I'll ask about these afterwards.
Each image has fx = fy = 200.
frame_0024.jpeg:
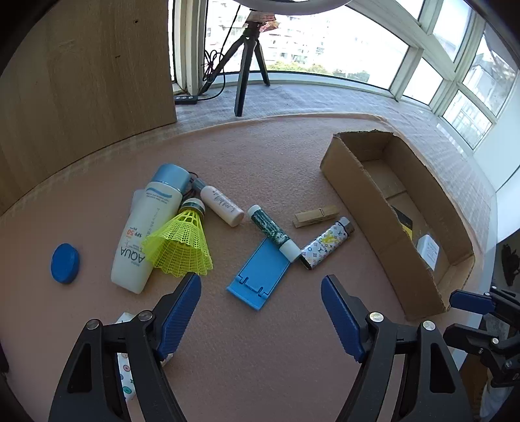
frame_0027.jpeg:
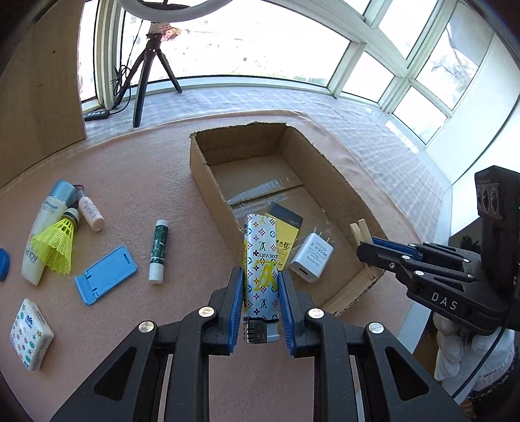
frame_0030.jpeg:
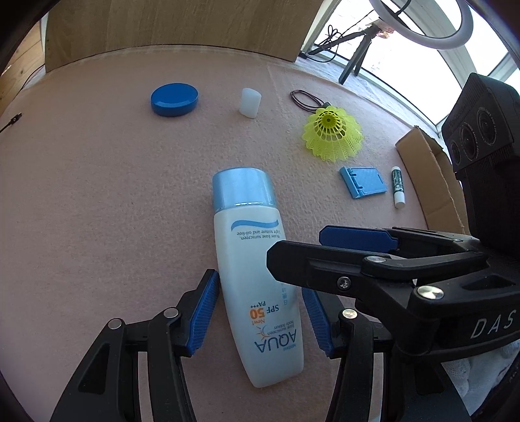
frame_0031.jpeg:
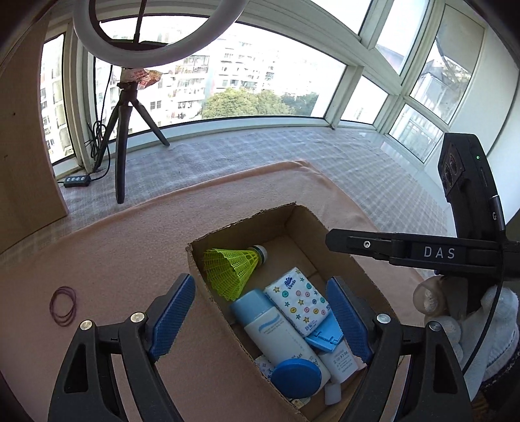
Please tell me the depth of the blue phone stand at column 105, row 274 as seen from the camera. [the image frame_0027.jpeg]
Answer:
16.2 cm
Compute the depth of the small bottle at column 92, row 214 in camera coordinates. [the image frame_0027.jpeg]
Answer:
17.5 cm
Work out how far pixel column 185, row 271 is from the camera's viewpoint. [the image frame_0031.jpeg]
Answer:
23.0 cm
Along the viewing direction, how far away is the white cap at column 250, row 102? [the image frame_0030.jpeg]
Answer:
17.1 cm
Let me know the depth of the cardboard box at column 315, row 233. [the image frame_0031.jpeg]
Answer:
27.5 cm
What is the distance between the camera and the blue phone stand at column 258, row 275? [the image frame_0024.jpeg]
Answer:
18.8 cm
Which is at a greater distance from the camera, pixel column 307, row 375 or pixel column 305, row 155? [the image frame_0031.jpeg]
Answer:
pixel column 305, row 155
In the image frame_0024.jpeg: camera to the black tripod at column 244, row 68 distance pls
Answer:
28.5 cm
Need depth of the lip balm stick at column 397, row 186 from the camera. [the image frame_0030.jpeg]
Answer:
22.2 cm
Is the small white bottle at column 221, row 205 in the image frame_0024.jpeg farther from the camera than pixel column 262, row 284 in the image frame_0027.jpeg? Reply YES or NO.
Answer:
YES
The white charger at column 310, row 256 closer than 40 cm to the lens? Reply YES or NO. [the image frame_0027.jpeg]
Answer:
YES
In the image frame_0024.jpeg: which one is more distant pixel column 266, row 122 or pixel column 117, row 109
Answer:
pixel column 266, row 122
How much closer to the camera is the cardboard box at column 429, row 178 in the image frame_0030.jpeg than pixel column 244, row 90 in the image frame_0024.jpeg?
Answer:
8.6 cm
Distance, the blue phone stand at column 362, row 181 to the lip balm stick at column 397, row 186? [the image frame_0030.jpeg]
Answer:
7.1 cm
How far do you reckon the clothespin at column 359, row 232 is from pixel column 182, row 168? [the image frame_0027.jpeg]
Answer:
24.9 cm
